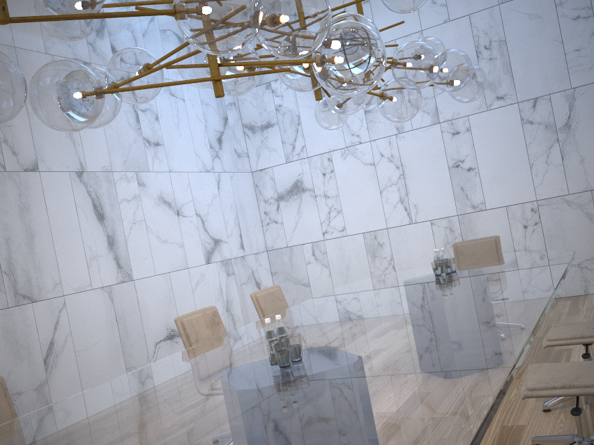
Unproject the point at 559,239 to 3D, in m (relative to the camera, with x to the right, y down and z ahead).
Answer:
(3.25, 0.21, 7.67)

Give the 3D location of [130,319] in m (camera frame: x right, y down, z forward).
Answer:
(-1.84, 1.07, 6.80)

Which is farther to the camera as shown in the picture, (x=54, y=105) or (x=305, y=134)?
(x=305, y=134)

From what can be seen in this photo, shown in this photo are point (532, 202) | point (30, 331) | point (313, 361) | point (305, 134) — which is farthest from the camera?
point (305, 134)

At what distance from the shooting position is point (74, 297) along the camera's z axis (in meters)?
6.19

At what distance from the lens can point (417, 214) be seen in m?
8.48

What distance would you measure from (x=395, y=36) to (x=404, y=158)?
165cm

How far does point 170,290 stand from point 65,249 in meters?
1.60

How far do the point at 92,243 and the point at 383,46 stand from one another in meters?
4.96

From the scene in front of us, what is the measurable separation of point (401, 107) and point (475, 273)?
166cm

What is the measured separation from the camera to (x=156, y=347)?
23.2 ft

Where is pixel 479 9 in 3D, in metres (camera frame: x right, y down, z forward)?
(2.31, -2.71, 7.93)

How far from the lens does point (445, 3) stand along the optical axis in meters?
8.12

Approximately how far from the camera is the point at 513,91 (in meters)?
7.81

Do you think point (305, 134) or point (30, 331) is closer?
point (30, 331)

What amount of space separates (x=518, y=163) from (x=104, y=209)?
505 cm

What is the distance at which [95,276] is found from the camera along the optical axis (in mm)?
6474

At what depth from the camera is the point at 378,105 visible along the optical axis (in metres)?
3.95

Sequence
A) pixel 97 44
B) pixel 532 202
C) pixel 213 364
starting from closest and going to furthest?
pixel 213 364, pixel 97 44, pixel 532 202

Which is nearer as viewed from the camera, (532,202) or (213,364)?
(213,364)

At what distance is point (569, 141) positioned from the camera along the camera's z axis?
755 centimetres

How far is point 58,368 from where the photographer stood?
5.86 meters

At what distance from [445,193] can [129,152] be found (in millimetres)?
4105
